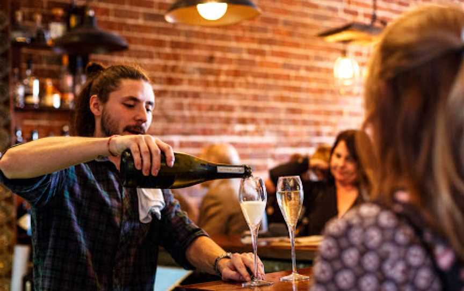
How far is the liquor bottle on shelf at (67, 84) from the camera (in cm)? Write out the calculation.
Edges: (66, 54), (66, 108)
Real size ≈ 34.4 cm
Apparent size = 108 - 54 = 54 px
Focal length ≈ 670 px
Distance = focal length × real size / apparent size = 670 × 34.4 / 54 = 426.8 cm
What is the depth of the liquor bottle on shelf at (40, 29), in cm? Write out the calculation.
Edges: (41, 14), (41, 46)
Real size ≈ 19.8 cm
Apparent size = 46 - 14 = 32 px
Distance = focal length × real size / apparent size = 670 × 19.8 / 32 = 414.6 cm
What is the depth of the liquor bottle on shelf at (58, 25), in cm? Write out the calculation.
Edges: (55, 7), (55, 38)
Real size ≈ 20.0 cm
Apparent size = 38 - 7 = 31 px
Distance = focal length × real size / apparent size = 670 × 20.0 / 31 = 432.3 cm
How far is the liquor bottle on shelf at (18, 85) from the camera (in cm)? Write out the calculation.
Edges: (19, 68), (18, 107)
Real size ≈ 24.4 cm
Apparent size = √((19 - 18)² + (107 - 68)²) = 39 px
Distance = focal length × real size / apparent size = 670 × 24.4 / 39 = 419.2 cm
